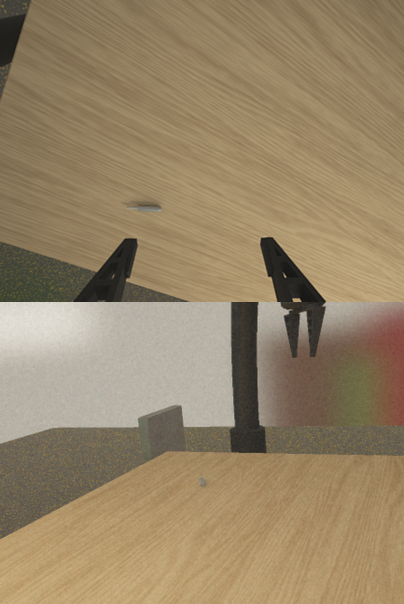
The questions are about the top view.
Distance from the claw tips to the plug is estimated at twenty-seven centimetres.
